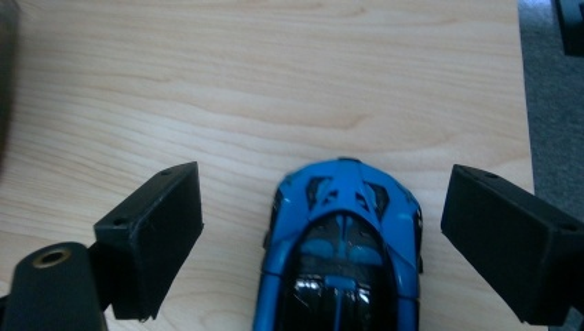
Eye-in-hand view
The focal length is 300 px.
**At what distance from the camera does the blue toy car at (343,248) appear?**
~122 millimeters.

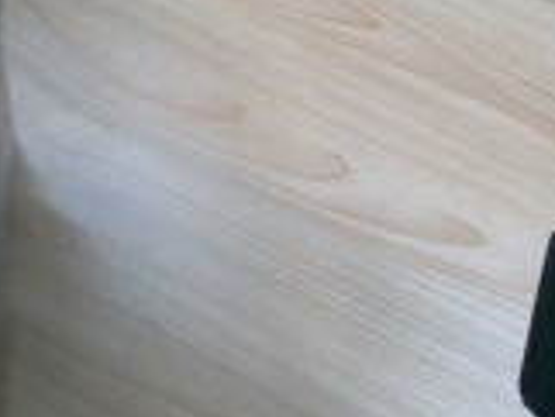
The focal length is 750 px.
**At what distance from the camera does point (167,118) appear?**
~266 millimeters.

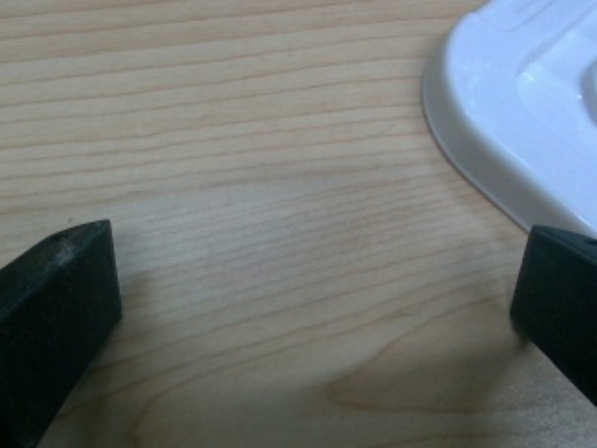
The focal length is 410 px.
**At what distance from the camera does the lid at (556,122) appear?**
~116 millimeters.

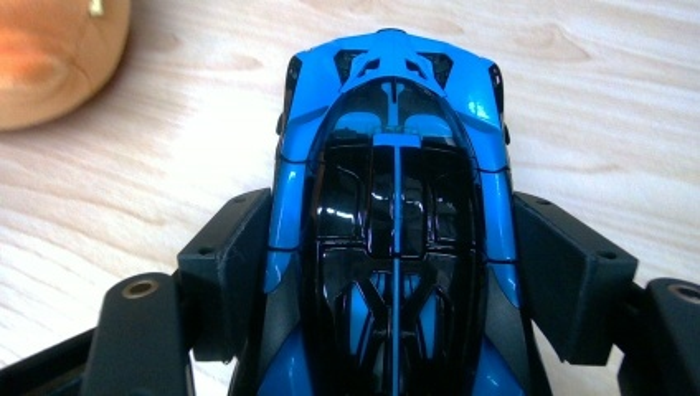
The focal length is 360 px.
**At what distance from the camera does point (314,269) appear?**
~70 millimeters.

